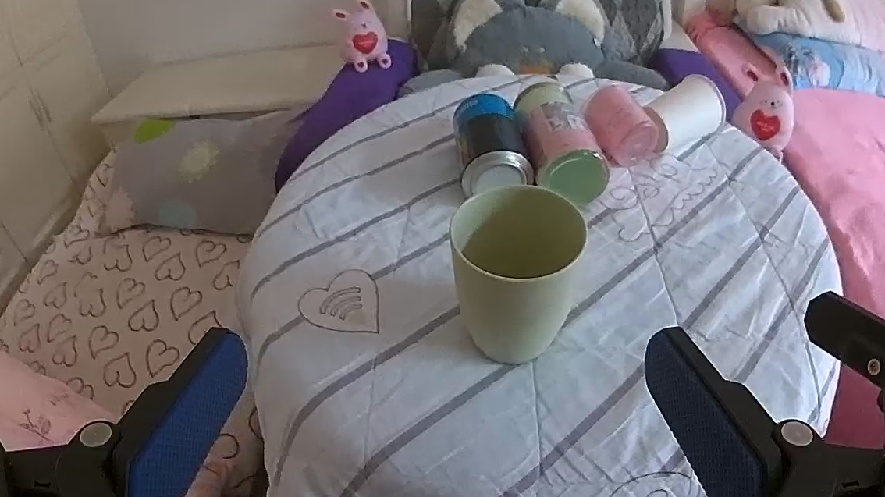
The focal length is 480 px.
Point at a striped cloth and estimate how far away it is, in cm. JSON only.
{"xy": [416, 459], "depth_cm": 26.3}
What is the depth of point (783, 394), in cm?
24.9
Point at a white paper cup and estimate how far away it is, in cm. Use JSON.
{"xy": [689, 110], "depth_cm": 46.6}
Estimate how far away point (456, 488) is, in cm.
24.8
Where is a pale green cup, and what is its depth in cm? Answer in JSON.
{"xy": [516, 240], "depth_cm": 30.4}
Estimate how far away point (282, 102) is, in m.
1.24
